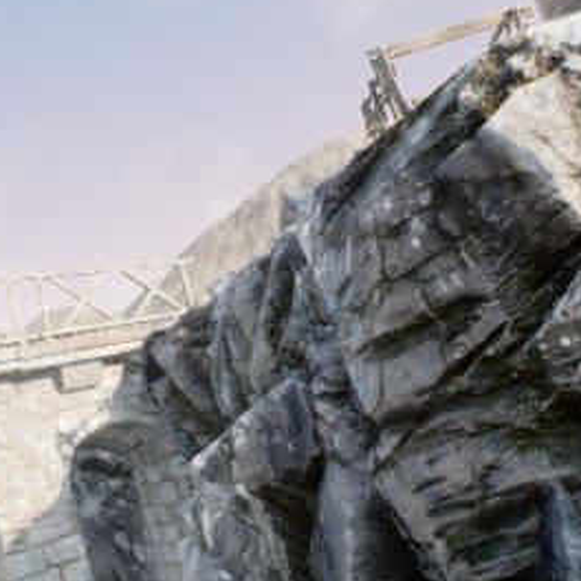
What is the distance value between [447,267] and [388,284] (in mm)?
579

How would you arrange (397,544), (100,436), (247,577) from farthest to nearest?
(100,436) → (247,577) → (397,544)

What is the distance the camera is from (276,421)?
7.87m

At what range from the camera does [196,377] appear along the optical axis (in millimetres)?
10366

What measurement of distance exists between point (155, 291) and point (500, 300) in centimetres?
760

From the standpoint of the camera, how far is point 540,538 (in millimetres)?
5492

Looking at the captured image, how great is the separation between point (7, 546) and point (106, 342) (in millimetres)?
3445

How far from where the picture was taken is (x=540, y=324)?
18.1 ft

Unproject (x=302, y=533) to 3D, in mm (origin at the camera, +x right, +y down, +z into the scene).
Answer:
(134, 2755, 7674)

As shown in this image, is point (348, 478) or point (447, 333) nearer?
point (447, 333)

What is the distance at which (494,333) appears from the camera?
227 inches

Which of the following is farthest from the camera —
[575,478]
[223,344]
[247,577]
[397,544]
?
[223,344]

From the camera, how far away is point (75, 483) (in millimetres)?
13962

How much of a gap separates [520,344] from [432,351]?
0.74m

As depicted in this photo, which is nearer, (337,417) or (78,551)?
(337,417)

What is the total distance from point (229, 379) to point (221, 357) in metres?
0.43

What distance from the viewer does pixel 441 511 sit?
19.5ft

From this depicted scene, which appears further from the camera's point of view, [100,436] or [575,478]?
[100,436]

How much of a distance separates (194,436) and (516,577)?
242 inches

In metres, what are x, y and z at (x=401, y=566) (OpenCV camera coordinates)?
(1.06, 2.67, 6.55)

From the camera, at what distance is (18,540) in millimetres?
9887

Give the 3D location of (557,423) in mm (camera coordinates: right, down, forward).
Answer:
(2108, 1076, 5545)

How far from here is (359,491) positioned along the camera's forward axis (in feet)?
21.9
